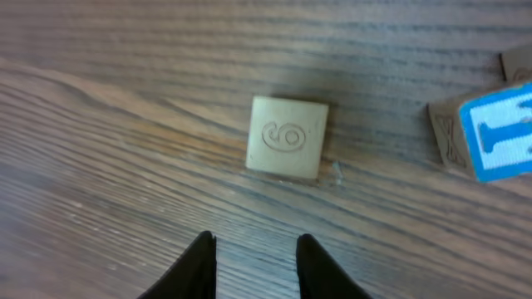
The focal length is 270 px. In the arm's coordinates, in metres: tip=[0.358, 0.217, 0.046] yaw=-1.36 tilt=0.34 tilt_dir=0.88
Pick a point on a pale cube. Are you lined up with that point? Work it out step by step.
Pale cube: at (287, 137)
Where the gripper would land: (284, 198)
Offset right in the image ≈ 0.005 m
Offset up in the image ≈ 0.037 m
Image right, in the arm's axes = (cos(yaw), sin(yaw)) = (cos(-1.36), sin(-1.36)) = (0.209, -0.978)
Image up, in the arm's axes = (-sin(yaw), cos(yaw)) = (0.978, 0.209)
Move = offset right × image right + offset up × image up = 0.005 × (0.209, -0.978) + 0.037 × (0.978, 0.209) = (0.037, 0.003) m
Target = tip + move = (0.358, 0.217) + (0.037, 0.003) = (0.395, 0.220) m
Distance to move = √(0.037² + 0.003²) = 0.037 m
Lined up (within 0.02 m)? 0.037 ≥ 0.02, so no
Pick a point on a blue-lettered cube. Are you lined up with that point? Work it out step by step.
Blue-lettered cube: at (498, 134)
Where the gripper would land: (284, 198)
Offset right in the image ≈ 0.077 m
Offset up in the image ≈ 0.041 m
Image right, in the arm's axes = (cos(yaw), sin(yaw)) = (cos(-1.36), sin(-1.36)) = (0.209, -0.978)
Image up, in the arm's axes = (-sin(yaw), cos(yaw)) = (0.978, 0.209)
Move = offset right × image right + offset up × image up = 0.077 × (0.209, -0.978) + 0.041 × (0.978, 0.209) = (0.056, -0.067) m
Target = tip + move = (0.358, 0.217) + (0.056, -0.067) = (0.414, 0.150) m
Distance to move = √(0.056² + (-0.067)²) = 0.087 m
Lined up (within 0.02 m)? 0.087 ≥ 0.02, so no
